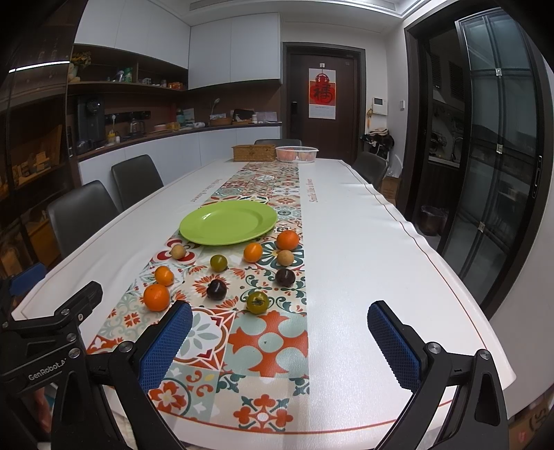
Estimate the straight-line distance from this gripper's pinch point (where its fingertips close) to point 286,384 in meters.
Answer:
0.119

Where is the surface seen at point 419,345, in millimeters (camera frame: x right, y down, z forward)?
(56, 43, 64)

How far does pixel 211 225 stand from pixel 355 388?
42.1cm

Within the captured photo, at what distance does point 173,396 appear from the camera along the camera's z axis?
6.00 inches

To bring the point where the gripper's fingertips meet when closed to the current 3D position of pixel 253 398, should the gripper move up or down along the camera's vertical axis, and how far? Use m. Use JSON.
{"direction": "down", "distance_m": 0.117}

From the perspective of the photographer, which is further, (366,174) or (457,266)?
(457,266)

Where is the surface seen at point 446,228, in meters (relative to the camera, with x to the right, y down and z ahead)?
(1.250, -0.078, 1.250)

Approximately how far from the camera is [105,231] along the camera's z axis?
0.471 metres

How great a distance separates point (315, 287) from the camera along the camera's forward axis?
30.6 cm

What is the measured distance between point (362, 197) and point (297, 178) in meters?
0.298

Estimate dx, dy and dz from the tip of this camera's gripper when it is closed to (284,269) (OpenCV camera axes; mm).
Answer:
(5, 9, 181)

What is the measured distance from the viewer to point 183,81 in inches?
70.43

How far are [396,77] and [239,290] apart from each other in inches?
100.91

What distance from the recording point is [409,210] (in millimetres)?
1966

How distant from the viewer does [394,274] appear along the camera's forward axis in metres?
0.326

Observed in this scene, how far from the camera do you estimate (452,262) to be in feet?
3.965

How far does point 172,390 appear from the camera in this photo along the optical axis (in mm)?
159

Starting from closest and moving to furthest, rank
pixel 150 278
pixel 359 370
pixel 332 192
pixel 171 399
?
pixel 171 399 < pixel 359 370 < pixel 150 278 < pixel 332 192

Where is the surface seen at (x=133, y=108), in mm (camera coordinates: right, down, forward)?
(-1362, -1210, 1349)

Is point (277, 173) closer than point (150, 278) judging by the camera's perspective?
No

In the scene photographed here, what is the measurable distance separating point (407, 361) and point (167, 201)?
0.750 metres

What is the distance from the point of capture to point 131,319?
0.232 meters

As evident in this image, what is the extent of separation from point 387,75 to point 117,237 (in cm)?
289.0

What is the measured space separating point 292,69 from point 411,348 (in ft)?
9.425

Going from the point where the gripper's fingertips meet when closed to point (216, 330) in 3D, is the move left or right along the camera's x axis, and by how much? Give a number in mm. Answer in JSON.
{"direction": "left", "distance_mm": 79}

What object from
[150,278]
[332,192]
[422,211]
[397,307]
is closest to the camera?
[397,307]
